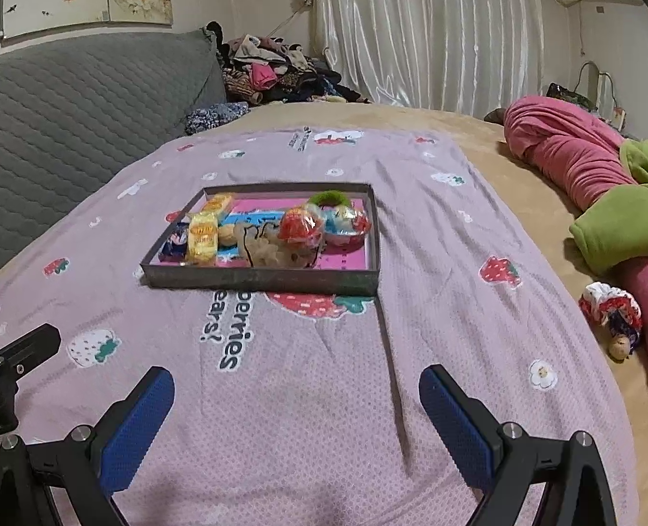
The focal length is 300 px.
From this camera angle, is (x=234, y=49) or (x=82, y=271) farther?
(x=234, y=49)

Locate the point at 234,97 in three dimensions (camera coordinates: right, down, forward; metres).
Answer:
(-0.527, -1.040, 1.579)

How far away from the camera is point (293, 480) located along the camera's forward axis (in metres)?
0.16

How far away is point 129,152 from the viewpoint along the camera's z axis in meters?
0.84

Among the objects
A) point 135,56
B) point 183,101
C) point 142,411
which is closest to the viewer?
point 142,411

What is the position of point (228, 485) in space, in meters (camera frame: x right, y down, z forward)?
(-0.063, 0.153, 0.155)

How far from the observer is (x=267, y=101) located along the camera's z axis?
1.66 meters

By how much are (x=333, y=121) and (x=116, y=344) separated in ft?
3.50

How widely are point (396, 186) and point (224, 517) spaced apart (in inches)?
21.13

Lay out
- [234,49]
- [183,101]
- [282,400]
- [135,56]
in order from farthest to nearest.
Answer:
[234,49], [183,101], [135,56], [282,400]

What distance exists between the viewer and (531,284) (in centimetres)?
31.6

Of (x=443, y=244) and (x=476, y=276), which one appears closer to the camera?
(x=476, y=276)

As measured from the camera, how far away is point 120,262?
1.253 ft

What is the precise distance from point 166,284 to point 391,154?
569mm

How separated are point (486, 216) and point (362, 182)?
23.5 cm

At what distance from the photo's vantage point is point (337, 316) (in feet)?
0.99

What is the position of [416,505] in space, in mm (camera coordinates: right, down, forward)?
(69, 163, 145)

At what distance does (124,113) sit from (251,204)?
0.79 m

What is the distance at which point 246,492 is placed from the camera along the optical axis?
0.15 metres

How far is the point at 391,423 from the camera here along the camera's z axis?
0.20 metres

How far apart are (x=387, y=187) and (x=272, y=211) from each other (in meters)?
0.21

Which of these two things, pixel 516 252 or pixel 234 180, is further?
pixel 234 180

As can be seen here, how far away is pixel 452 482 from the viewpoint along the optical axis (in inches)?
6.07
